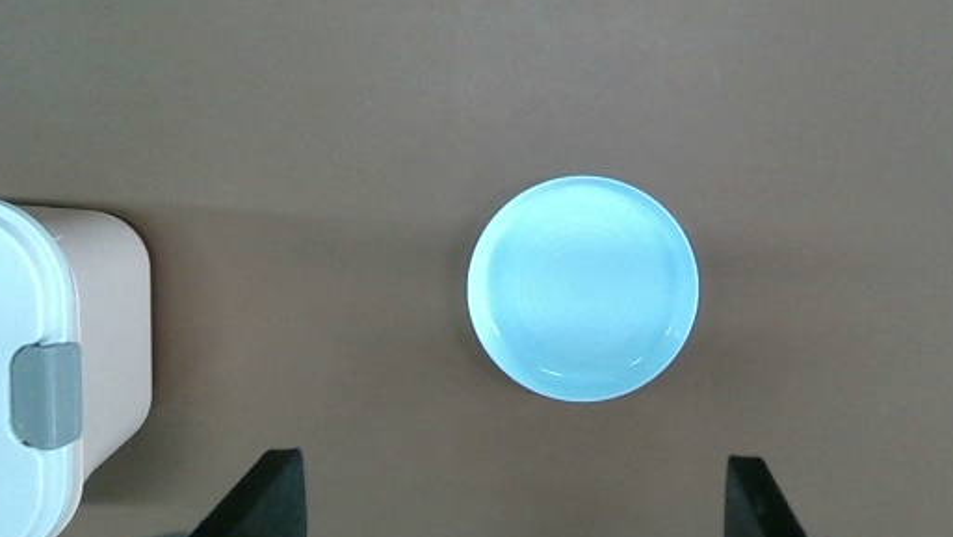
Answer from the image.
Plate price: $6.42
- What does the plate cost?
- $6.42
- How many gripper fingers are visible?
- Two
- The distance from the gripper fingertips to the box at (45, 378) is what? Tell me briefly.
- Around 42.0 cm, I'd say.
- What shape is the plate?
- The plate is round.
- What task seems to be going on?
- Possibly picking up a plate
